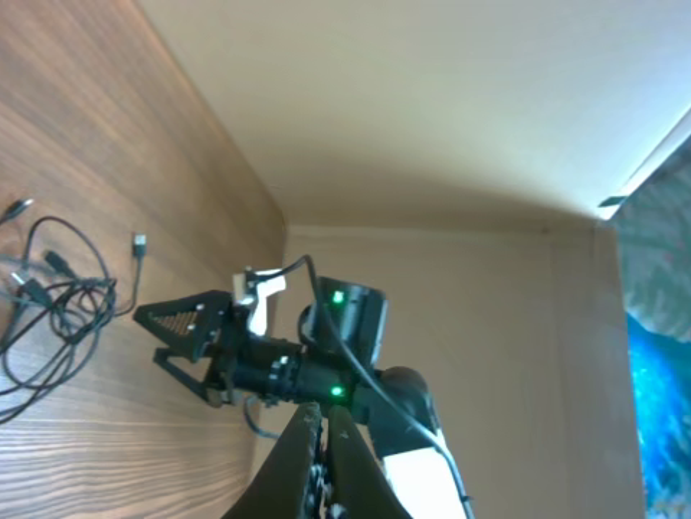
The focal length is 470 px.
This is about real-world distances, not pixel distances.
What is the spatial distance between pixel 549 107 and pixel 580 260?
0.47m

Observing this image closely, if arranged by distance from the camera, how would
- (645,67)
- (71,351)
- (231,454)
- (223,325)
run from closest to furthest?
(223,325) → (71,351) → (645,67) → (231,454)

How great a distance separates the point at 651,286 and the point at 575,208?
180.7cm

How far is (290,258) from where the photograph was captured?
1.18 m

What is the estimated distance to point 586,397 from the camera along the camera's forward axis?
38.21 inches

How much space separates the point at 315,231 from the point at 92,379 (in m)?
0.73

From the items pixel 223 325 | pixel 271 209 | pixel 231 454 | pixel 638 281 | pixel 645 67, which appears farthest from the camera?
pixel 638 281

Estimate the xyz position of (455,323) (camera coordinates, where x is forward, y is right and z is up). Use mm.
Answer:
(1064, 248, -145)

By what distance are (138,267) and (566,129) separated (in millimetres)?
692

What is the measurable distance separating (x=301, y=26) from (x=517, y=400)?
82.7cm

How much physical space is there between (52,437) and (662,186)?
3.07 meters

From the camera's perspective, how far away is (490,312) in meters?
1.06

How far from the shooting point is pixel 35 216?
1.463 ft

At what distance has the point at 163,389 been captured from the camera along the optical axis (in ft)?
2.23

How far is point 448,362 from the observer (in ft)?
3.40

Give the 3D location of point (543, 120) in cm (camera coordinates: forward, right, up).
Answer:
(75.5, 31.6, 22.2)

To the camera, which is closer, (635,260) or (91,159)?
(91,159)

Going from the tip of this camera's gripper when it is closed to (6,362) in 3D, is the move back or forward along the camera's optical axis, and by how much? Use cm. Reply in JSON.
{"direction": "forward", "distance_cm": 32.6}

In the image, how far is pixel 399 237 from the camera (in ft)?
3.79

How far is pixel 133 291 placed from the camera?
601mm

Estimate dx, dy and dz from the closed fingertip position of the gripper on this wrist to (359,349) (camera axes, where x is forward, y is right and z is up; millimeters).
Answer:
(334, 17, -49)

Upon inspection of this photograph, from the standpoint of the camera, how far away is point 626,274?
2.50 metres

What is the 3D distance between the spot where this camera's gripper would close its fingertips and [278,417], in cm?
102.7

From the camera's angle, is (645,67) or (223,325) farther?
(645,67)

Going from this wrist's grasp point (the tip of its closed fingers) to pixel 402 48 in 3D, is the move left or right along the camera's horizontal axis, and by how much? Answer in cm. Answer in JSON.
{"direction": "right", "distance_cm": 8.1}

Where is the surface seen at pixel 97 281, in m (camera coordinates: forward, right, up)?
(0.534, -0.291, -0.026)

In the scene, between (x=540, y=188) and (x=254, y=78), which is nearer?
(x=254, y=78)
